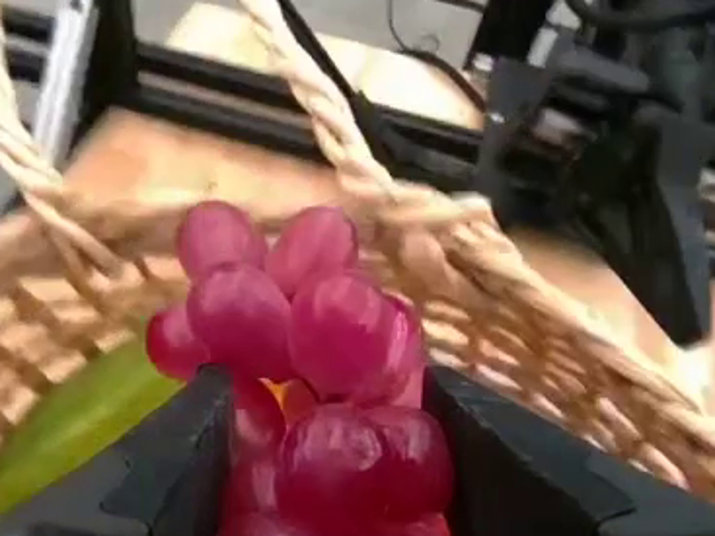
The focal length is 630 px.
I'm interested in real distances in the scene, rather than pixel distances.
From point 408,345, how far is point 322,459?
2.6cm

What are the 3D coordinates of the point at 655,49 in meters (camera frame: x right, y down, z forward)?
(0.110, -0.082, 0.253)

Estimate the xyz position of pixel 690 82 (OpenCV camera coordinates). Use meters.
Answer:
(0.120, -0.068, 0.249)

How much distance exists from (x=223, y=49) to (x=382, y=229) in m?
0.47

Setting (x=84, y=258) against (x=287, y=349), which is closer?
(x=287, y=349)

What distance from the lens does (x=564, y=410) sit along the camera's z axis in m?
0.18

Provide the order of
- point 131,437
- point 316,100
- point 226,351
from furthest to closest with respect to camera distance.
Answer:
point 316,100 > point 226,351 > point 131,437

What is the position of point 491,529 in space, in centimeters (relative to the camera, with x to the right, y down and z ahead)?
(1.7, 3.4, 8.4)

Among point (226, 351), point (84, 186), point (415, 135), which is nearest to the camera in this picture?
point (226, 351)

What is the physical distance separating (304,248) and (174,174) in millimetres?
378

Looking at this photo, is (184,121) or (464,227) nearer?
(464,227)

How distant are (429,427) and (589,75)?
0.603 ft

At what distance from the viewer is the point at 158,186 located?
0.46 metres

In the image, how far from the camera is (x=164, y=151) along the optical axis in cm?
48.0

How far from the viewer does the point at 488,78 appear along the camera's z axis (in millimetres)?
618

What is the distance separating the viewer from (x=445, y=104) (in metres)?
0.59

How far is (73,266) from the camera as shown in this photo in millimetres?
182

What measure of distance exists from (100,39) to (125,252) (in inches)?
12.83

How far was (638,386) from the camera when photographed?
150 millimetres

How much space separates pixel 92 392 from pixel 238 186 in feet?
0.86

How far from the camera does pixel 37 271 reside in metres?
0.19

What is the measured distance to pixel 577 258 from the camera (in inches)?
19.42

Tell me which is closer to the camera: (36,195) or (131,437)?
(131,437)
